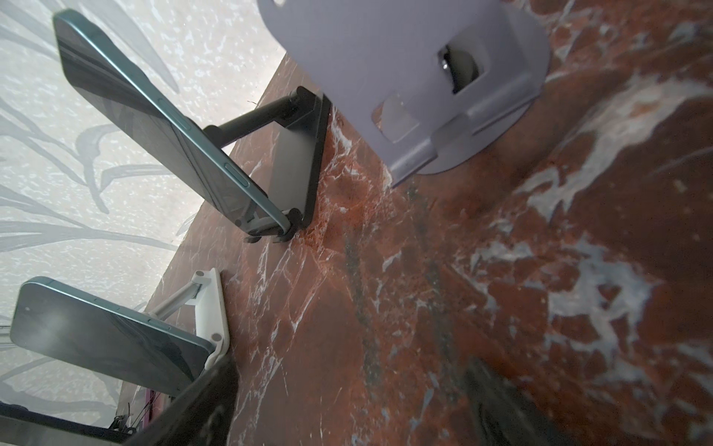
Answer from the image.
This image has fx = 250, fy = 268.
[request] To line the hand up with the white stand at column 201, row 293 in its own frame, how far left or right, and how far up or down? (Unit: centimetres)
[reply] left: 17.8 centimeters, then down: 12.4 centimeters
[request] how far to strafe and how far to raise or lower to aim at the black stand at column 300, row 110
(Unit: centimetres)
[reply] left: 3.8 centimeters, then up: 7.2 centimeters
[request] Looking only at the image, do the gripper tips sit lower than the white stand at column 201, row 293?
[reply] yes
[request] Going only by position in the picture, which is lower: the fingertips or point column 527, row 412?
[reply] point column 527, row 412
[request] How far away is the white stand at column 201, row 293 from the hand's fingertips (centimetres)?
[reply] ~28.4 centimeters
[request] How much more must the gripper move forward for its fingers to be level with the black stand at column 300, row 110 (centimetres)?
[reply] ~18.1 centimeters
